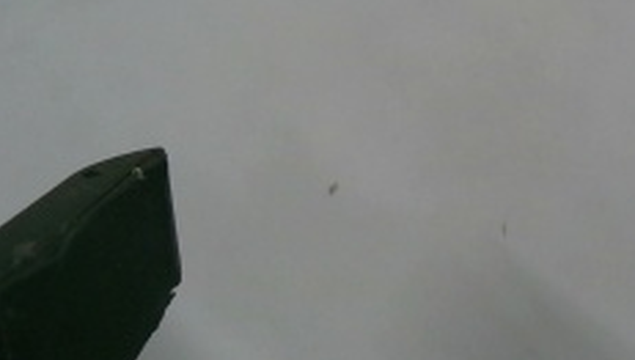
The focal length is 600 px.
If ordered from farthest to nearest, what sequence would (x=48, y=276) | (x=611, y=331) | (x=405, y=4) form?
(x=405, y=4) → (x=611, y=331) → (x=48, y=276)

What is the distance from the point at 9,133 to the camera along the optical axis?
0.571ft

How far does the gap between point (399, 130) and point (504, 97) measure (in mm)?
31

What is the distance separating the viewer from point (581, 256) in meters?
0.138

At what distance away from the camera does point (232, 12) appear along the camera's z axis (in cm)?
18.4

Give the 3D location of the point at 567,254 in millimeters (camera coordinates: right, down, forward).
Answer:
(60, 18, 139)

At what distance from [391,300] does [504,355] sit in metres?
0.028

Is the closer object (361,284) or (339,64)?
(361,284)

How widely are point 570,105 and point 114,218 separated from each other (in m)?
0.124

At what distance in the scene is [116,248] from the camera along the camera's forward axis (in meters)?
0.080

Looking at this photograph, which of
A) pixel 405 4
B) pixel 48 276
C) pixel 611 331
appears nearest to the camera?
pixel 48 276

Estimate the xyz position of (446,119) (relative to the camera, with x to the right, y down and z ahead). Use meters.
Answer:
(0.035, -0.016, 0.159)

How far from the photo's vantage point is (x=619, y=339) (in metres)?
0.129

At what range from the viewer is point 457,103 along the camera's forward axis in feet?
0.529

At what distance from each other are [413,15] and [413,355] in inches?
3.89

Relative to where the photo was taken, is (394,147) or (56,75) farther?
(56,75)

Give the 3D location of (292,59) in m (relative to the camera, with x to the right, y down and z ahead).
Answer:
(-0.007, -0.035, 0.174)

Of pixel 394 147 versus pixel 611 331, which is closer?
pixel 611 331

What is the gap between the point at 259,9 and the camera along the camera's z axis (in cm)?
18.4

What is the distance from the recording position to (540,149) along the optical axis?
152mm

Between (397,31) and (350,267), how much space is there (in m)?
0.073

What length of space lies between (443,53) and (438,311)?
0.074m

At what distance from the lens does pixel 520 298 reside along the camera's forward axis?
13.6 centimetres
